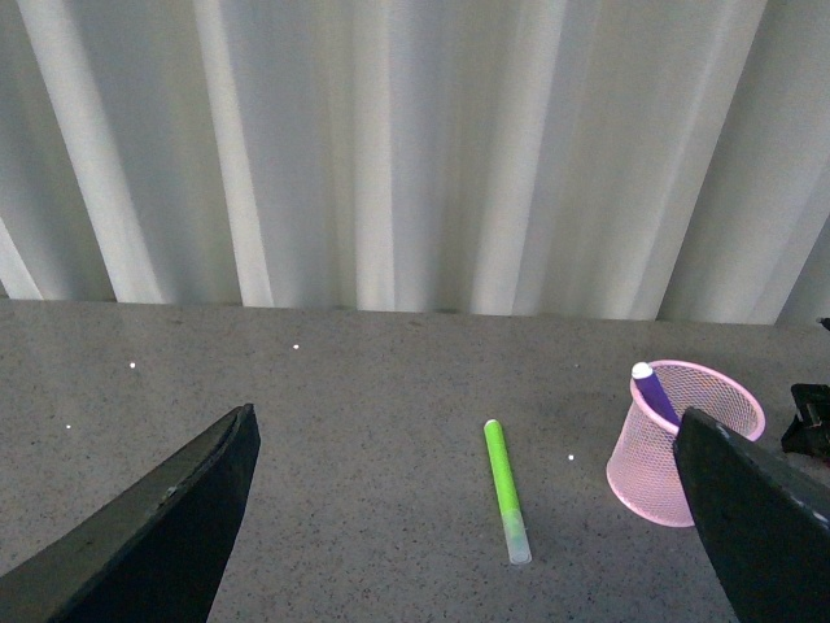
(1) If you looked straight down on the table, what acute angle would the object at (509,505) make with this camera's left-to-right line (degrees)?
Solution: around 87°
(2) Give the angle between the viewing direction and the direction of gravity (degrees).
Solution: around 59°
